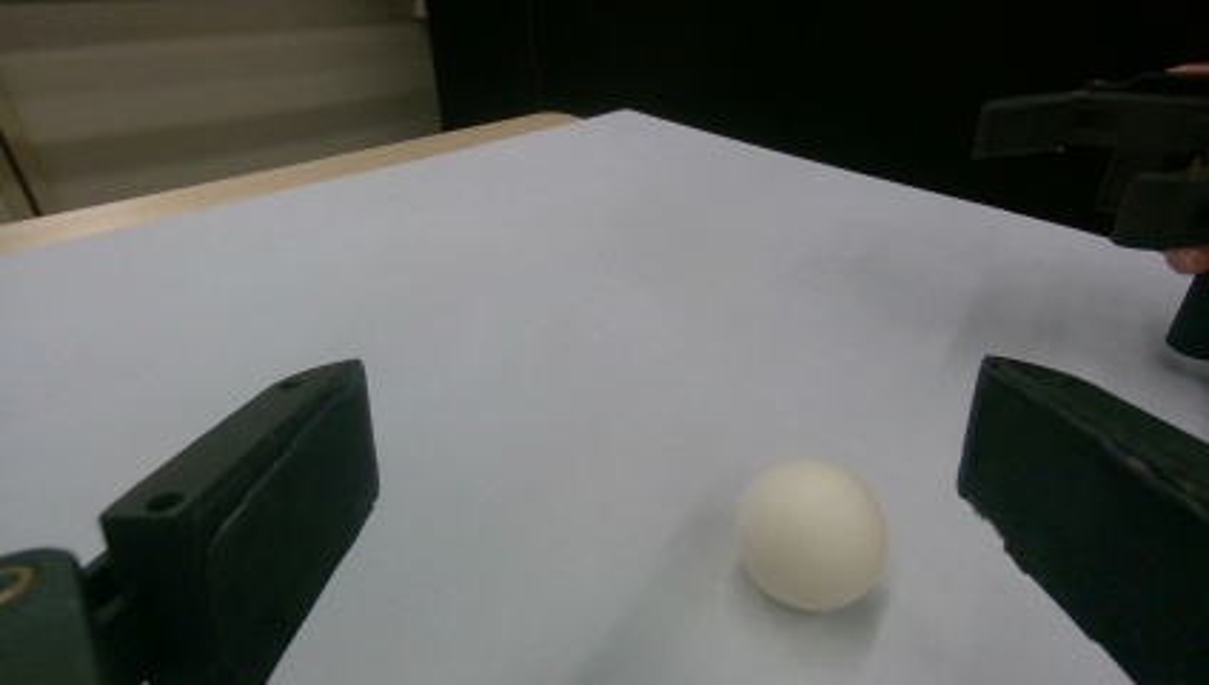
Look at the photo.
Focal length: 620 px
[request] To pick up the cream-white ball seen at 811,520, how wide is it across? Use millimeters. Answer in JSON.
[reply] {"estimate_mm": 38}
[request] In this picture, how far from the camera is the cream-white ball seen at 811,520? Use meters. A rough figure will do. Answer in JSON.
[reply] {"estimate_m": 0.16}
